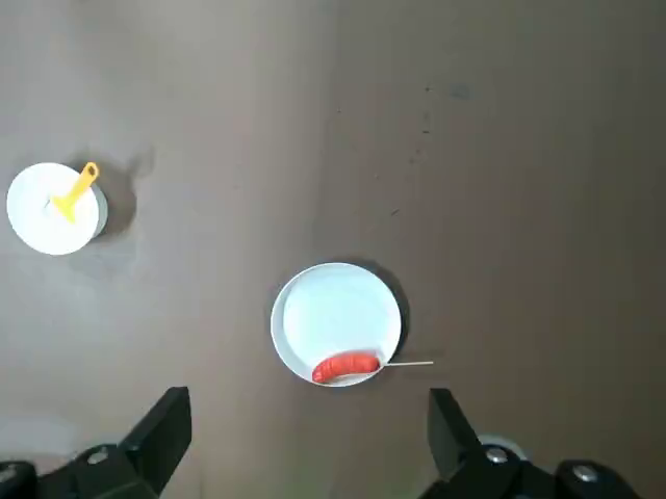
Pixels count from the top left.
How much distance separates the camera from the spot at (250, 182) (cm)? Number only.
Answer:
55.8
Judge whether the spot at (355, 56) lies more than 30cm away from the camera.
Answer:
yes
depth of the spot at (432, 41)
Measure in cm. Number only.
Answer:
52.9
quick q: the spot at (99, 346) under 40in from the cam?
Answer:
yes
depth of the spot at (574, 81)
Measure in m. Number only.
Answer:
0.536
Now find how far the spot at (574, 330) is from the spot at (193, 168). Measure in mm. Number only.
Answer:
595
